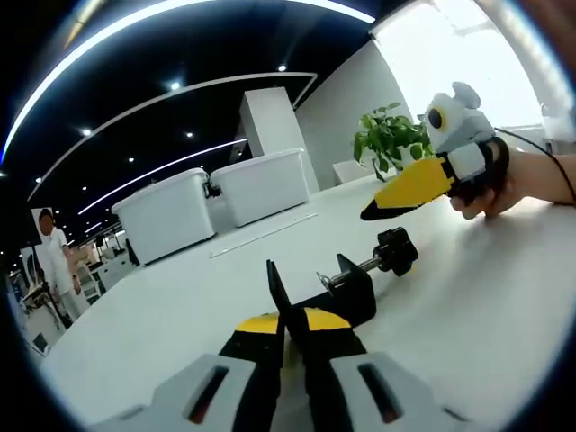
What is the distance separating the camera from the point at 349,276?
11.0 cm

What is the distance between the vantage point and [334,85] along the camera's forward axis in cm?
271.0

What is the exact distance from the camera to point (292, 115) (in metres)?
2.907

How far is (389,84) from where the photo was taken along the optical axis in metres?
1.809

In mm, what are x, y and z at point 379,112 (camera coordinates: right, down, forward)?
(392, -492, 710)

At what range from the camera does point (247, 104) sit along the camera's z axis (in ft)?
8.594

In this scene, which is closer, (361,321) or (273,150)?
(361,321)

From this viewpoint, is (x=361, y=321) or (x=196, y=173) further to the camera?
(x=196, y=173)

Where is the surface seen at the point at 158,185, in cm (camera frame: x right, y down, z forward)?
(-49.2, -12.4, 55.5)

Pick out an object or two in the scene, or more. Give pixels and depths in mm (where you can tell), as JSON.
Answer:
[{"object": "round black knob", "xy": [396, 249], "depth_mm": 114}, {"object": "white desk", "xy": [476, 315]}, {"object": "potted plant", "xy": [396, 139], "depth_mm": 629}, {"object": "black clamp fixture", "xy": [346, 292], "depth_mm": 106}, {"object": "long thin strip", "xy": [266, 234]}]

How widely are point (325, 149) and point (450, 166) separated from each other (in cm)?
394.8

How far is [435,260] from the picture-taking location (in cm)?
13.2

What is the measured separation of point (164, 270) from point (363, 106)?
3086 mm

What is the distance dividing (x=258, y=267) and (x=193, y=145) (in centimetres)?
492.4

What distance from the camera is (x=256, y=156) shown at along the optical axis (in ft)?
10.033

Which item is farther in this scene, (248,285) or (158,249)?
(158,249)

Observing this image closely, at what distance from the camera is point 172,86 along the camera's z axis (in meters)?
1.788

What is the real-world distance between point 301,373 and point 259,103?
130.47 inches
